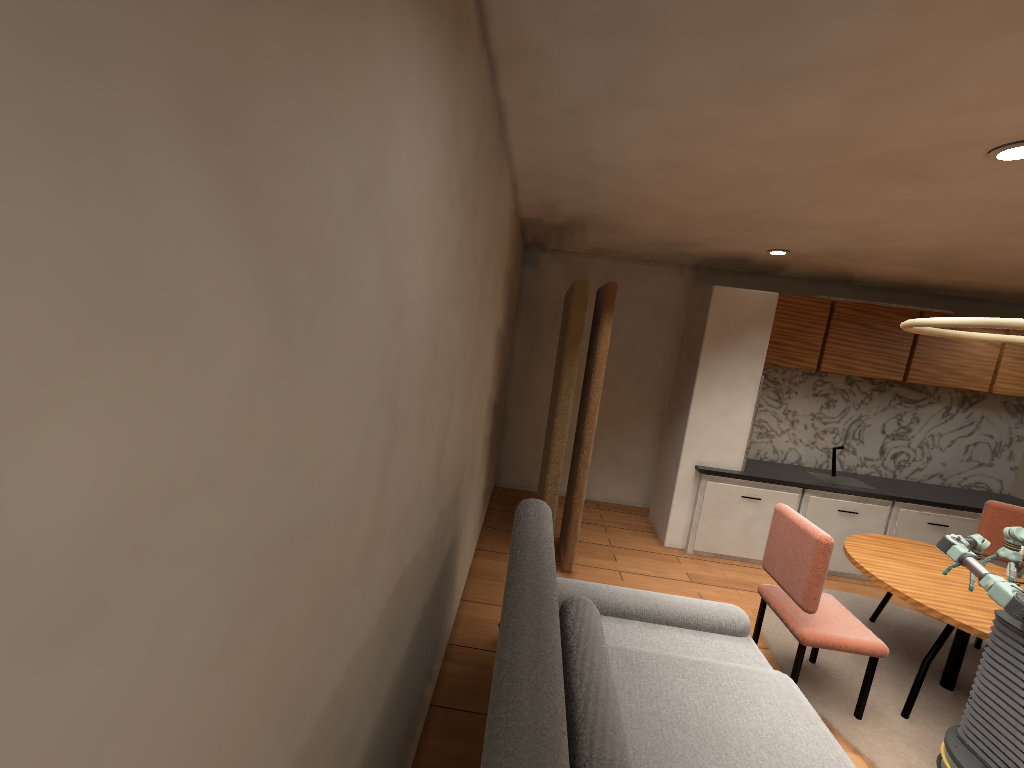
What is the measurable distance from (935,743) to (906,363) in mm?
3129

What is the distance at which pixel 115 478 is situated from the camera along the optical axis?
1.037 ft

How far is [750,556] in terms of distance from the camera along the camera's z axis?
3.975m

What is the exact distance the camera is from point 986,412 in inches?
167.53

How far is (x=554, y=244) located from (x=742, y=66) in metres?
3.156

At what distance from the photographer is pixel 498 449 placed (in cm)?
506.7

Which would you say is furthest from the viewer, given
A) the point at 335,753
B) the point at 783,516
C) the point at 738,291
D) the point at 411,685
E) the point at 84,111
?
the point at 738,291

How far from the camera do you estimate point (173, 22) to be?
1.029 ft

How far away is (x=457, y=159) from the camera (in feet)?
3.999

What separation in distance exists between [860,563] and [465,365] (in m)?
2.981

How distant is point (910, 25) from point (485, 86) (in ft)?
4.073

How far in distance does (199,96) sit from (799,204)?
119.00 inches

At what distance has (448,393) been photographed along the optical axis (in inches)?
60.96

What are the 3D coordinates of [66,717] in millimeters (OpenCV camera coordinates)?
(-333, 249, 303)

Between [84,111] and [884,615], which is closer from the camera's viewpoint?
[84,111]

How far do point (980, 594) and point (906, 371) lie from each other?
225.4 cm

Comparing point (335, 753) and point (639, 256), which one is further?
point (639, 256)

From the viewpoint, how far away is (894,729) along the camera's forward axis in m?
2.321

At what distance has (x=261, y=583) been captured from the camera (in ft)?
1.716

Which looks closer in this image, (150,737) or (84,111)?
(84,111)

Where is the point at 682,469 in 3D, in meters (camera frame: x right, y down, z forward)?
(1.678, 0.842, 3.995)

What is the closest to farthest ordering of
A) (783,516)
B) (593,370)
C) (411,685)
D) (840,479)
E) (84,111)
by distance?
(84,111) < (411,685) < (783,516) < (593,370) < (840,479)

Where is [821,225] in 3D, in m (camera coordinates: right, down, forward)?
(2.111, -1.081, 2.768)
